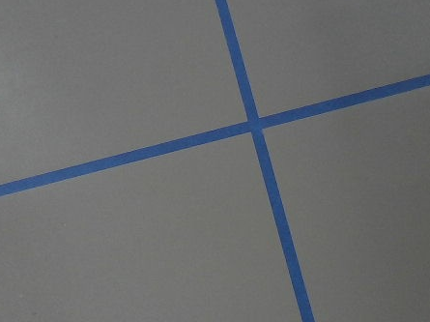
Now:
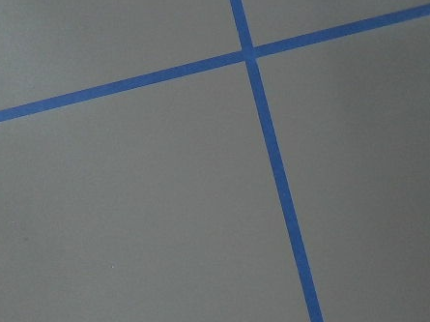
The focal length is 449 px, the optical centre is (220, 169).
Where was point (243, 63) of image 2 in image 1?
[249, 133]
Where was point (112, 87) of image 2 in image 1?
[120, 159]
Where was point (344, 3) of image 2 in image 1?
[349, 73]
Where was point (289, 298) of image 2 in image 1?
out of view
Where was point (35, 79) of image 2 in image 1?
[42, 151]
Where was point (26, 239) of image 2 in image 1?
[35, 313]
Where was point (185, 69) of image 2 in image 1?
[192, 140]
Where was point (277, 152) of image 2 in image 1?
[286, 223]
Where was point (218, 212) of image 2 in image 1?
[228, 284]
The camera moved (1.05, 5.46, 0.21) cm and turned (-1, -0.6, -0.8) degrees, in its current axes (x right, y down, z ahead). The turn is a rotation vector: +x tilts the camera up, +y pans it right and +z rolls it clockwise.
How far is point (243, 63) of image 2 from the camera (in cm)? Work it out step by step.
Same point in image 1: (249, 133)
Lens distortion: small
With the camera's turn undone = (249, 133) rotated by (1, 0.6, 0.8) degrees = (254, 126)
Disparity in y = 126 - 63 = 63 px
Pixels from centre = 126 - 169 = -43 px
Depth = (focal length × move down - pixels from centre × move ahead) / disparity = (449 × 5.46 - (-43) × 0.21) / 63 = (2451.54 - (-9.03)) / 63 = 2460.57 / 63 = 39.1 cm
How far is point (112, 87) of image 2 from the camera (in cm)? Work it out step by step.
Same point in image 1: (120, 159)
Lens distortion: small
With the camera's turn undone = (120, 159) rotated by (1, 0.6, 0.8) degrees = (125, 150)
Disparity in y = 150 - 87 = 63 px
Pixels from centre = 150 - 169 = -19 px
Depth = (focal length × move down - pixels from centre × move ahead) / disparity = (449 × 5.46 - (-19) × 0.21) / 63 = (2451.54 - (-3.99)) / 63 = 2455.53 / 63 = 39.0 cm
